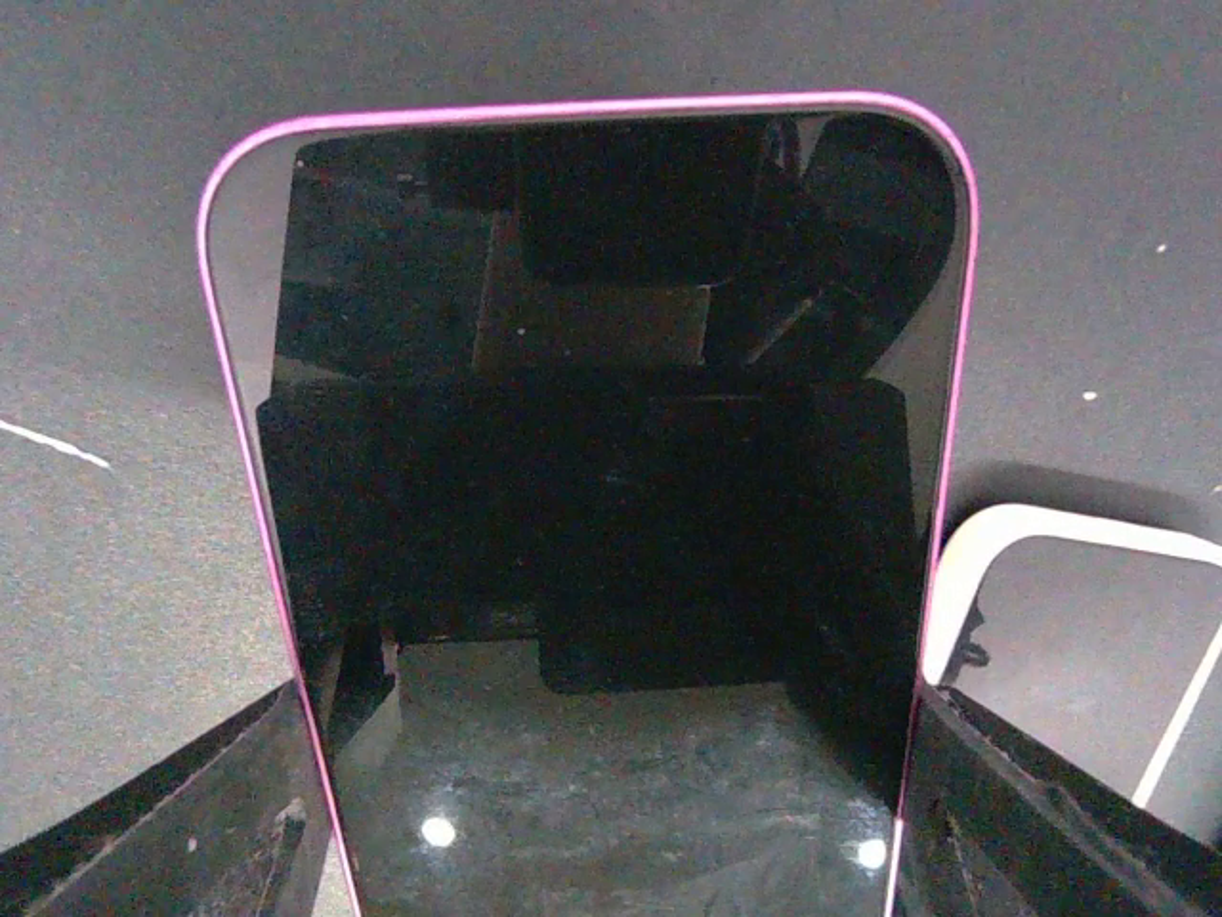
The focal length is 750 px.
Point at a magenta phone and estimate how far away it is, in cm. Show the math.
Location: (592, 377)
Endpoints: (254, 503), (942, 503)
Size in pixels = 942 - 254 = 688 px
Actual size ≈ 7.2 cm
Depth = focal length × actual size / size in pixels = 750 × 7.2 / 688 = 7.8 cm
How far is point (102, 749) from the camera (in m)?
0.147
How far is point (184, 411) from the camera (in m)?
0.129
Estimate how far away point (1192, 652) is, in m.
0.175
